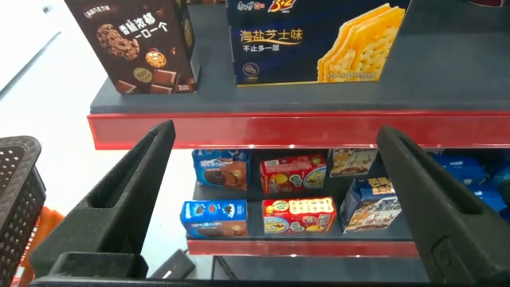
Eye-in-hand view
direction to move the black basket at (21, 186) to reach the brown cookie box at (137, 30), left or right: right
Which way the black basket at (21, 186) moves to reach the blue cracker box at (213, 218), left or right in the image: right.
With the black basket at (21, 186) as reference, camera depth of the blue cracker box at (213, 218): farther.
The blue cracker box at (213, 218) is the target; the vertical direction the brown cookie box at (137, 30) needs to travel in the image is down.
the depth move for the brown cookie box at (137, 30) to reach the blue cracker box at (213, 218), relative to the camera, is farther
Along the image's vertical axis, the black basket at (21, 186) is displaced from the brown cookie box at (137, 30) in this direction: down.
